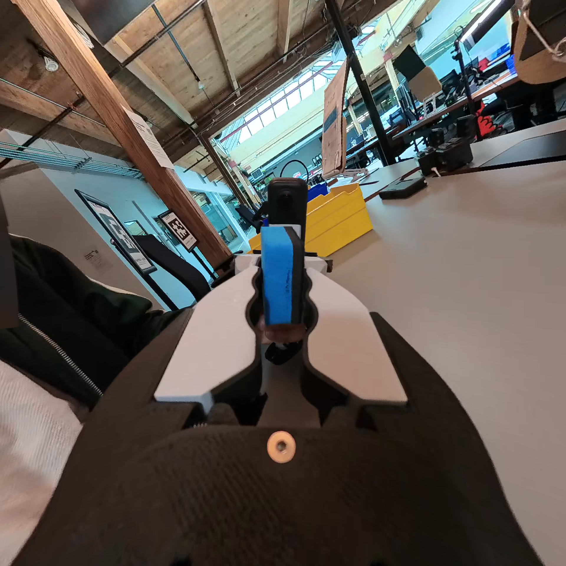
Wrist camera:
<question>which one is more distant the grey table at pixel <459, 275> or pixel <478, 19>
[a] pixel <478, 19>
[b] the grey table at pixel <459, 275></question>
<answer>[a]</answer>
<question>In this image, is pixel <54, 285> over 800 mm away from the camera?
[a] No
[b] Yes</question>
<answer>[a]</answer>
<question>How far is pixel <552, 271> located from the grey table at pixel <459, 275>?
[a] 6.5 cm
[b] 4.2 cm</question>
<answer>[a]</answer>
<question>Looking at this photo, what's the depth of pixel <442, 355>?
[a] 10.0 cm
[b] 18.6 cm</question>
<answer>[b]</answer>
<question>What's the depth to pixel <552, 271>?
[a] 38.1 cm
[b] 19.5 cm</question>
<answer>[b]</answer>
